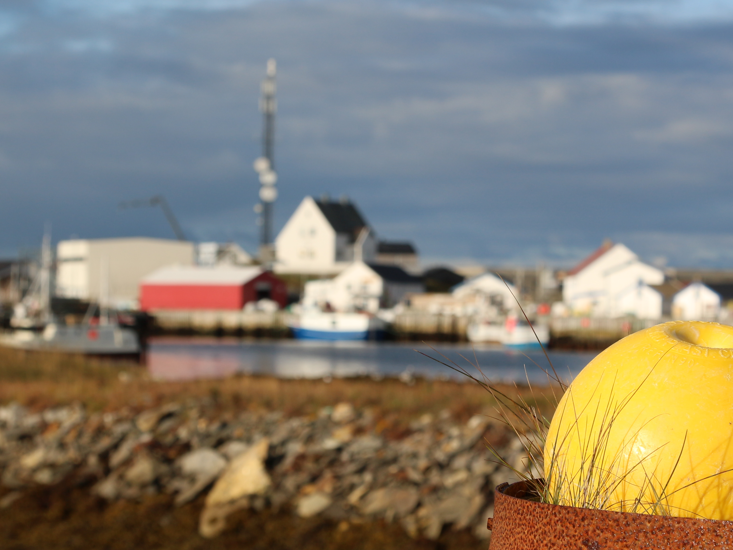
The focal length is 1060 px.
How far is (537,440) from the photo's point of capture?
2331 mm

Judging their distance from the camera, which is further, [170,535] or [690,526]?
[170,535]

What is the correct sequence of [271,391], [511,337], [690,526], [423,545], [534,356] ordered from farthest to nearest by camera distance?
[511,337]
[534,356]
[271,391]
[423,545]
[690,526]

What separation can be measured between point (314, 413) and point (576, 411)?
17.4m

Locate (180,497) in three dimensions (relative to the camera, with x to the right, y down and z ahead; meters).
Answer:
(-2.39, 2.88, 13.90)

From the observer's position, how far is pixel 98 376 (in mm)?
29506

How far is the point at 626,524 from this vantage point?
1.68m

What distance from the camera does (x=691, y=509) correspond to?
1773mm

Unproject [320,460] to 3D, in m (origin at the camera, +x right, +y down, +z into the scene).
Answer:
(-0.63, 2.56, 14.65)

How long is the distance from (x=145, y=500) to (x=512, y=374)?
21138 mm

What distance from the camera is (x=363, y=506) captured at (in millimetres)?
12822

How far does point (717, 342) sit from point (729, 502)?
368 millimetres

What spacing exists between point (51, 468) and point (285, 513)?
15.7ft

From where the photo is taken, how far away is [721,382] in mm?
1774

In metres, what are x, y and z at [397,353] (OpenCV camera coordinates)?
(2.11, 5.26, 70.64)

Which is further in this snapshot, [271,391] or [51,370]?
[51,370]

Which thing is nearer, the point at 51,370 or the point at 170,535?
the point at 170,535

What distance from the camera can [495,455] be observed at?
6.96 ft

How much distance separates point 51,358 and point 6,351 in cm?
187

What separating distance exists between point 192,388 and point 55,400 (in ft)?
9.61

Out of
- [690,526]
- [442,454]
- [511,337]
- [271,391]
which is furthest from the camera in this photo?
[511,337]

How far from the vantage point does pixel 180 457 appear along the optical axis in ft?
51.4

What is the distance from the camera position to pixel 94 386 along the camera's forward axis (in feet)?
82.2
